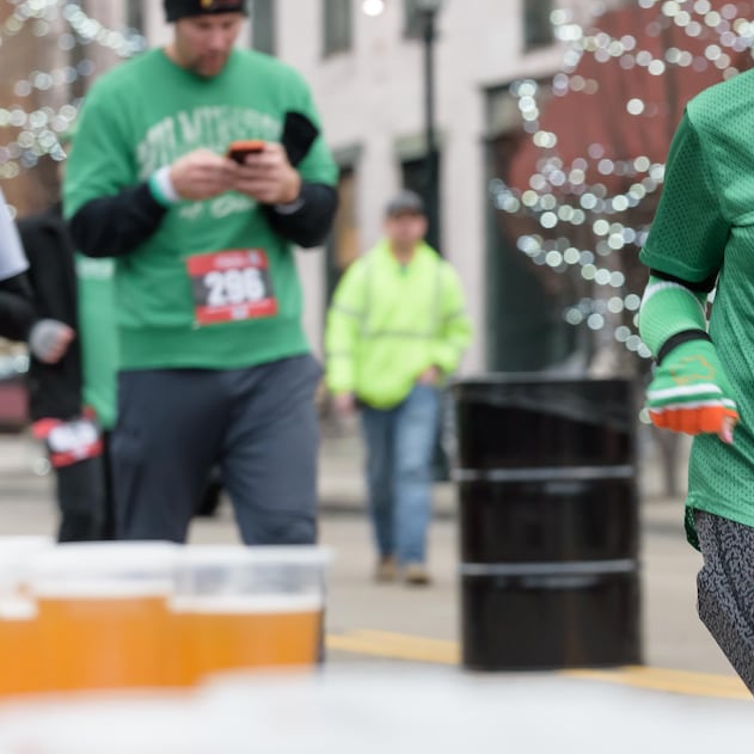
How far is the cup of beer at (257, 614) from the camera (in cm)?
306.1
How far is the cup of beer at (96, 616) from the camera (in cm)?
299.5
